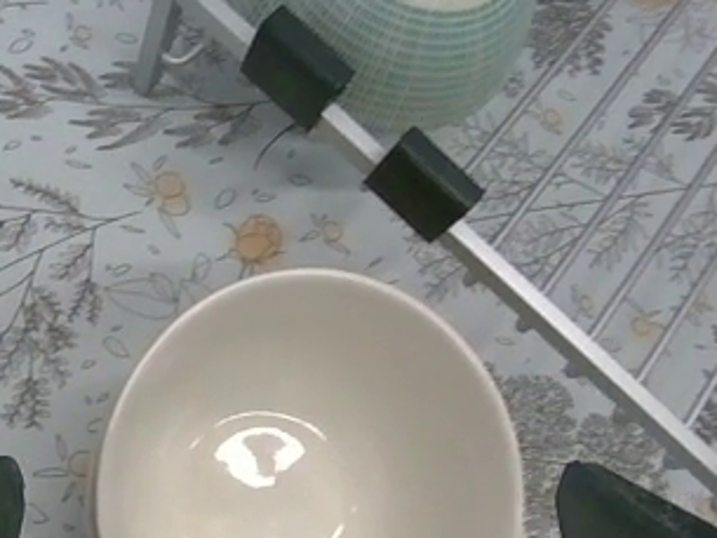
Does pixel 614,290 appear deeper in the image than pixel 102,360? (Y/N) Y
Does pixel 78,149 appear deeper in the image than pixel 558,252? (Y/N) N
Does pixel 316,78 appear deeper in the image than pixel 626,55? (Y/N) N
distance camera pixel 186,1 Around 29.1 centimeters.
